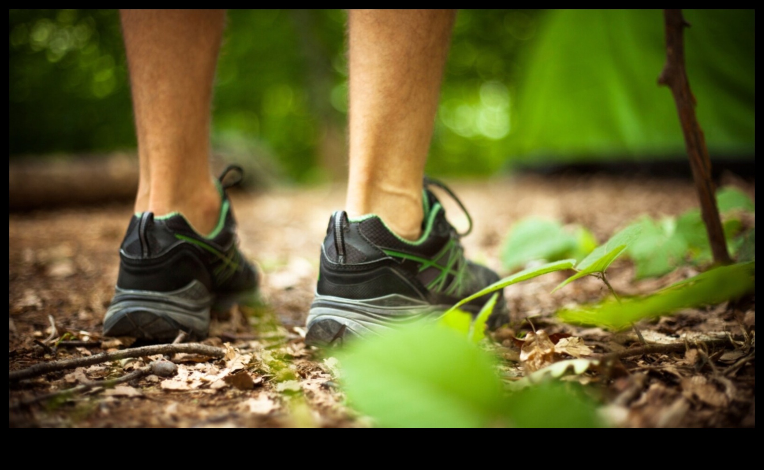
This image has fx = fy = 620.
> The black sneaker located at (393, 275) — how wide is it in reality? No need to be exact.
~0.11 m
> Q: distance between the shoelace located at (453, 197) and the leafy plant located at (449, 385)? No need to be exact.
~0.39 m
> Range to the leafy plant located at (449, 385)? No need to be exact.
~0.39 m
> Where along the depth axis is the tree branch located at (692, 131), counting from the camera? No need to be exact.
~0.61 m
